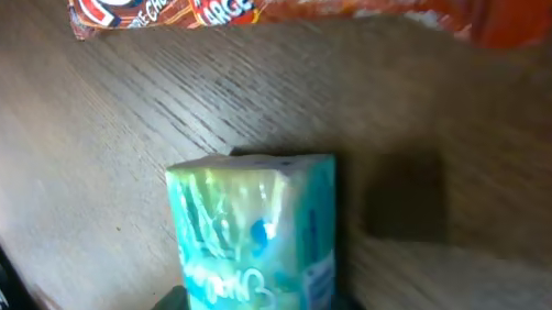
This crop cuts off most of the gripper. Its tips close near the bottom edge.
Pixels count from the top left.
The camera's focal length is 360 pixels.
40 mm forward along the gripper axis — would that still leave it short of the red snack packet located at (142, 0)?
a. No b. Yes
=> b. Yes
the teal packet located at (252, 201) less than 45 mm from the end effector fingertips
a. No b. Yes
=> b. Yes
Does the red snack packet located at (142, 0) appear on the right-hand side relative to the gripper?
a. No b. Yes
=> a. No
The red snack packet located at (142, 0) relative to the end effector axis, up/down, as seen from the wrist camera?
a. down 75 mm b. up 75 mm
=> b. up 75 mm
